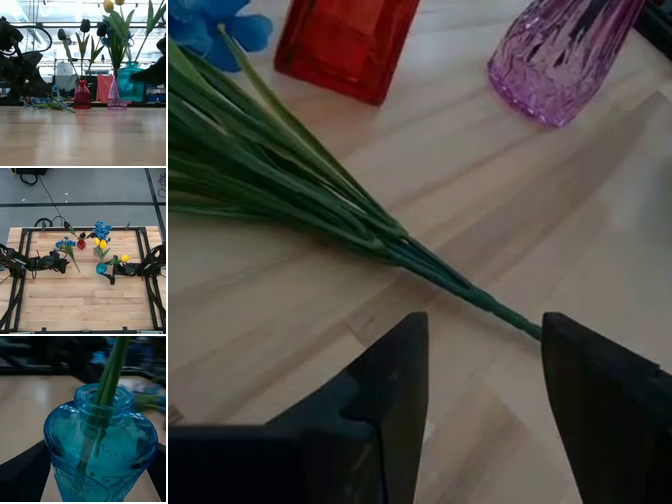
The blue spray near column 207, row 156 sits 10.6 centimeters from the gripper's fingertips.
